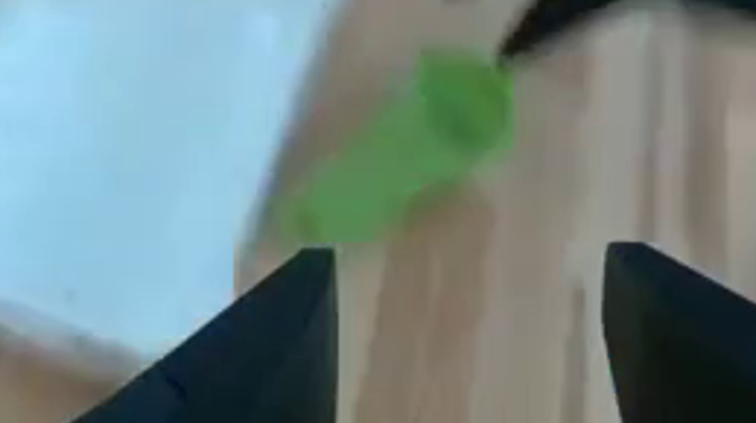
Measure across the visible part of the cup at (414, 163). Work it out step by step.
Actual size ≈ 4.3 cm
Opposite edges: (369, 120), (441, 188)
Size in pixels = √((441 - 369)² + (188 - 120)²) = 99 px
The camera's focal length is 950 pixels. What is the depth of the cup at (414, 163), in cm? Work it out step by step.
Depth = focal length · actual size / size in pixels = 950 · 4.3 / 99 = 41.3 cm
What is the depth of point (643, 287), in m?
0.092
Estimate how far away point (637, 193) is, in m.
0.480
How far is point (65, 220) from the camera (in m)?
0.342
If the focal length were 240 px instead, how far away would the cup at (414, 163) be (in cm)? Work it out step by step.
Depth = focal length · actual size / size in pixels = 240 · 4.3 / 99 = 10.4 cm
